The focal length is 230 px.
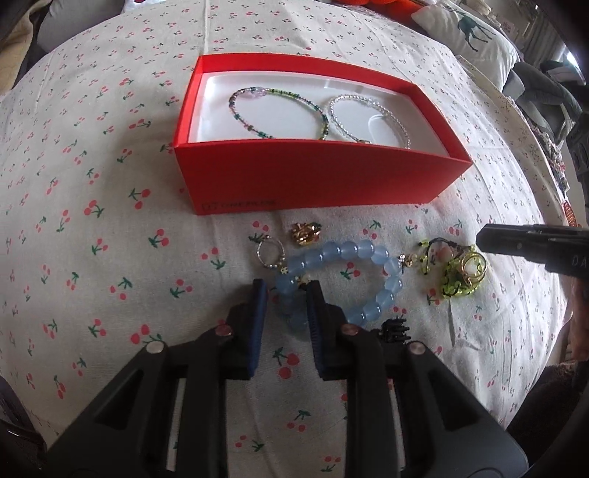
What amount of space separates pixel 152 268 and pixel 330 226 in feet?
0.344

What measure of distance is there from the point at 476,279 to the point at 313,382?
4.89 inches

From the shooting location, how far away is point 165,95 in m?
0.150

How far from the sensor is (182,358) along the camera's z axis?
0.207 feet

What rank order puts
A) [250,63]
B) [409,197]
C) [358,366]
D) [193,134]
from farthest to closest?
[409,197]
[250,63]
[193,134]
[358,366]

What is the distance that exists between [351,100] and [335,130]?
0.137 feet

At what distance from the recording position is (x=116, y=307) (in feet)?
0.299

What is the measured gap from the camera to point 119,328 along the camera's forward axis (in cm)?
8.8

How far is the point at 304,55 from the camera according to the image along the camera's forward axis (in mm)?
195

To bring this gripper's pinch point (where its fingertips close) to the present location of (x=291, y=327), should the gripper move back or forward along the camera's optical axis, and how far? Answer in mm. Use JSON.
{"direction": "back", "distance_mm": 22}

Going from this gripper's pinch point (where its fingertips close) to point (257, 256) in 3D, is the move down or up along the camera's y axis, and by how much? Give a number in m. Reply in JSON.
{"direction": "up", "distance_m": 0.021}

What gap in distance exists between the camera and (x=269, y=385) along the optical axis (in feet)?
0.307

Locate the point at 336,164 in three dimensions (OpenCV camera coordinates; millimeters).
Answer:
(24, -32, 101)

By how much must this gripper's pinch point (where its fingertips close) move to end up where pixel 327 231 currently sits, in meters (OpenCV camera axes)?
(0.026, -0.035, 0.004)

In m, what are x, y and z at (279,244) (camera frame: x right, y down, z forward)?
(-0.003, 0.007, 0.127)

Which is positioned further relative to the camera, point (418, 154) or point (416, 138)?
point (416, 138)

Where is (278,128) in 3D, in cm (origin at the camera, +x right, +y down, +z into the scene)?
(-0.3, -5.6, 11.3)

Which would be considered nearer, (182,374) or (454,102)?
(182,374)

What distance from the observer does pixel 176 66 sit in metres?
0.167

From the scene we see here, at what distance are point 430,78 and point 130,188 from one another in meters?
0.480

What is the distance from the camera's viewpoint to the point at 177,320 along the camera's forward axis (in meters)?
0.098

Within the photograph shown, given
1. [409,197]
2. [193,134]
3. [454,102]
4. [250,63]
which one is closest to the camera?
[193,134]

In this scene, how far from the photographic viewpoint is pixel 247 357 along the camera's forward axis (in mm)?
67

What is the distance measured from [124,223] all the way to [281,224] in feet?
0.307

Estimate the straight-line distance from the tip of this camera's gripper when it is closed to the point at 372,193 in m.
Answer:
0.080

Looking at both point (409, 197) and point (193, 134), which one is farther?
point (409, 197)

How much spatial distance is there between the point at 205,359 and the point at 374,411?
0.052 m
